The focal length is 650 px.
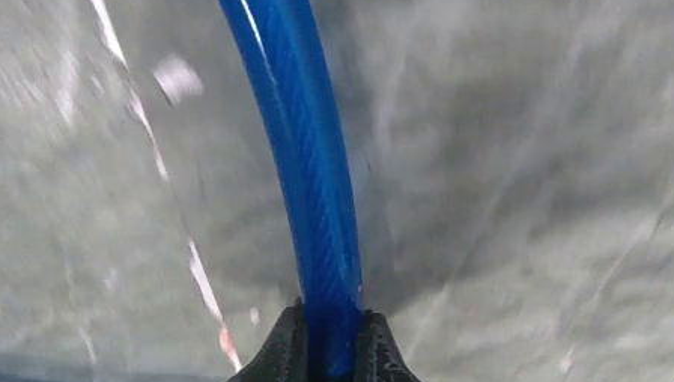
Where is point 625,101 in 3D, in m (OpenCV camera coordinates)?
(0.053, -0.016, 0.118)

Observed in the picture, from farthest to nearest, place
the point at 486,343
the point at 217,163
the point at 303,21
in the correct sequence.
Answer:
the point at 486,343
the point at 217,163
the point at 303,21

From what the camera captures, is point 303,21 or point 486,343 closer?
point 303,21

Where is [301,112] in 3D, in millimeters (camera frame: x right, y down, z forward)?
(-6, -13, 110)

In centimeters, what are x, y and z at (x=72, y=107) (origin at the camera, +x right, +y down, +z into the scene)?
(-4.6, -1.4, 11.8)

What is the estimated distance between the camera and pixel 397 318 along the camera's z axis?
0.501 ft

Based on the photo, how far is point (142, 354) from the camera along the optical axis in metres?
0.16

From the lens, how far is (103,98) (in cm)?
11.7

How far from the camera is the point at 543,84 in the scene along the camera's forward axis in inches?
4.57

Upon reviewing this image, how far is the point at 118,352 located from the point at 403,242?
0.08 metres

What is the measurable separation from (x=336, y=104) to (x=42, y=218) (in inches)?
2.54

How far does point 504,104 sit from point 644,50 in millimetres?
25

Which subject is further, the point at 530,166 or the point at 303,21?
the point at 530,166

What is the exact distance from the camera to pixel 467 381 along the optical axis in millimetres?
168

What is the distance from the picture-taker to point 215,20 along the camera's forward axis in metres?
0.11

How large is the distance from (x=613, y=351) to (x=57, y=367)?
0.14m

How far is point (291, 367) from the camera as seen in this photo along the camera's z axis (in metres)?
0.10

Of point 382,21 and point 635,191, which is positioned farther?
point 635,191

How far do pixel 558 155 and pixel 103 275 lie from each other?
9.9 cm

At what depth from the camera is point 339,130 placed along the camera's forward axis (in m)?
0.12

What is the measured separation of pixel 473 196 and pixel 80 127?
0.07 meters

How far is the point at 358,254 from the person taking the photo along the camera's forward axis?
5.15 inches

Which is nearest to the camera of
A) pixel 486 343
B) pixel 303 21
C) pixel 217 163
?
pixel 303 21
